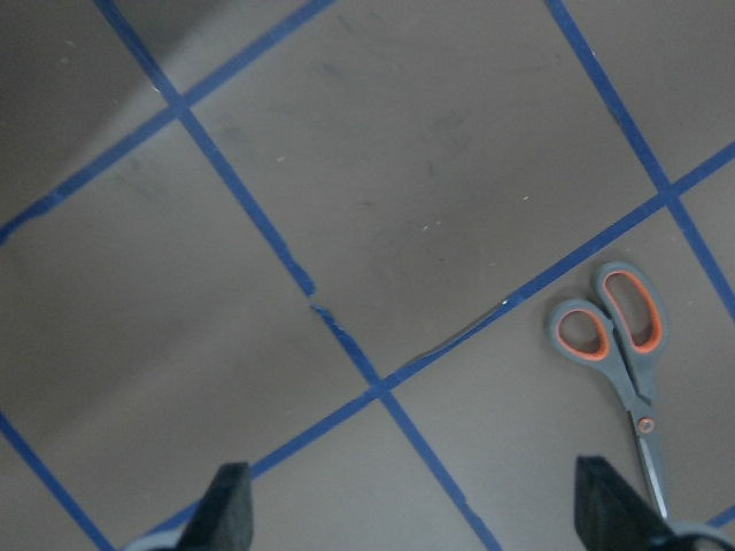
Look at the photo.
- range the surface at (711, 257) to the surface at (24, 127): 47.6cm
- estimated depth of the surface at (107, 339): 37.4cm
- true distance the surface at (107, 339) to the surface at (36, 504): 14.1cm
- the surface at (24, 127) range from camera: 35.2cm
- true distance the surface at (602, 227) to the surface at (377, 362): 18.2cm
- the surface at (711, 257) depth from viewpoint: 37.1cm
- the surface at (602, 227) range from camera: 36.7cm
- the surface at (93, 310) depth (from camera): 37.1cm
